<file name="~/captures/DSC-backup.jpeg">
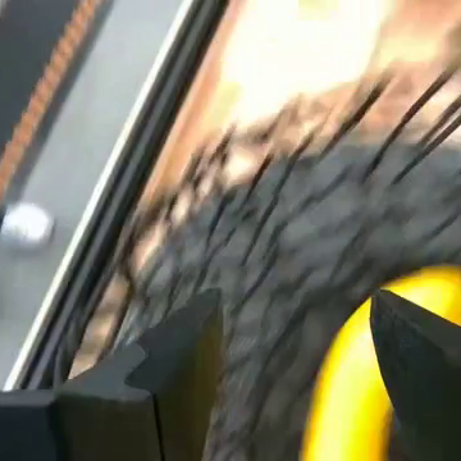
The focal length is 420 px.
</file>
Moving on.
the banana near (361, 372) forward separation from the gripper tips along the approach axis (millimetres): 59
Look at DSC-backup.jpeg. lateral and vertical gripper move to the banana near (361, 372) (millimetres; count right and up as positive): 35, -67
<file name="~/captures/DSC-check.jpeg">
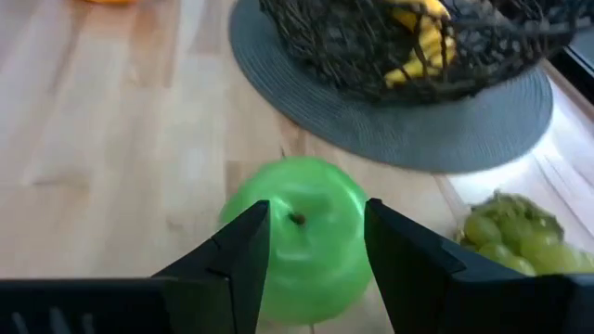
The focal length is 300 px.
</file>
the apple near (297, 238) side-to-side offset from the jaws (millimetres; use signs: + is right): -10
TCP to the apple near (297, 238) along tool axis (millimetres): 15
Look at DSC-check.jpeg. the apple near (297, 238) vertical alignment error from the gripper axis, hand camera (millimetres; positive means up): -19
